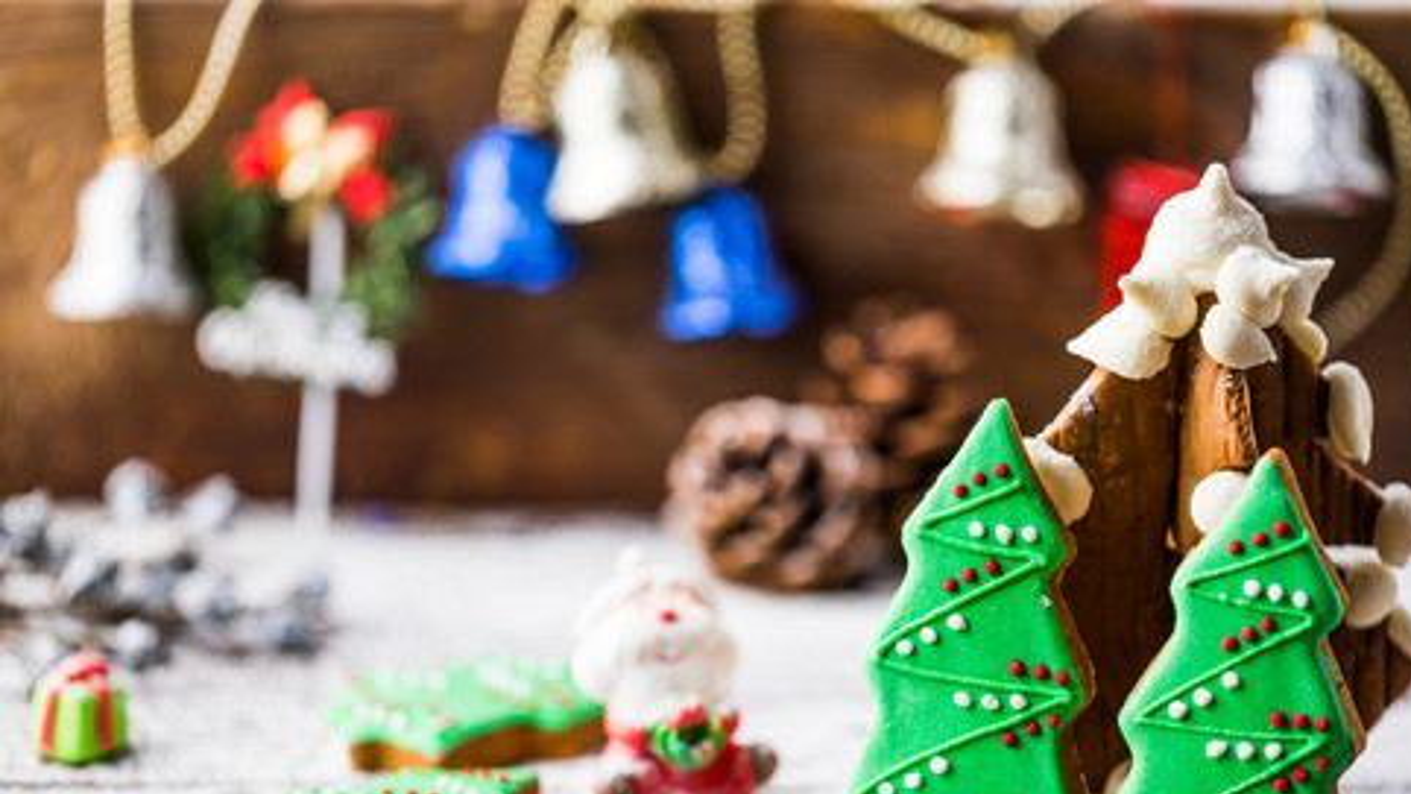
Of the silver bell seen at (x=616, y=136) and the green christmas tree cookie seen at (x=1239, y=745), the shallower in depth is the green christmas tree cookie.
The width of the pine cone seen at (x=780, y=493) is 5.4 centimetres.
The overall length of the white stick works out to 9.1 centimetres.
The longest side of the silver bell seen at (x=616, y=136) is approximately 4.5 centimetres.
